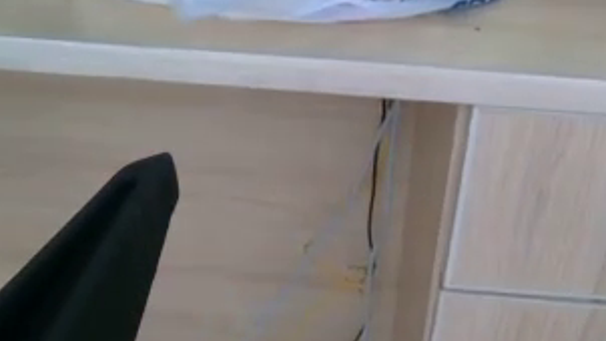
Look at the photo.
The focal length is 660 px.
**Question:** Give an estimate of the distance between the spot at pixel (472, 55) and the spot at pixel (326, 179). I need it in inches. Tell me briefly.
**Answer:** I'd say 24.8 inches.

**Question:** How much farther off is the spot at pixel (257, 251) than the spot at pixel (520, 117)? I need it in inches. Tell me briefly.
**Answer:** My estimate is 28.8 inches.

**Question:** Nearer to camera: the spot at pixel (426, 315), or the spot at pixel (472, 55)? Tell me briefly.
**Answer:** The closer one is the spot at pixel (472, 55).

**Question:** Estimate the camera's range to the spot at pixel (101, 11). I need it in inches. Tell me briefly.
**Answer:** It's 15.1 inches away.

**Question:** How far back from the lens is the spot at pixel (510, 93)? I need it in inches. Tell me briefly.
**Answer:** 12.8 inches, roughly.

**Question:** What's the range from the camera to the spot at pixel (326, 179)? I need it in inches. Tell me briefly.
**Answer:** Depth: 37.8 inches.

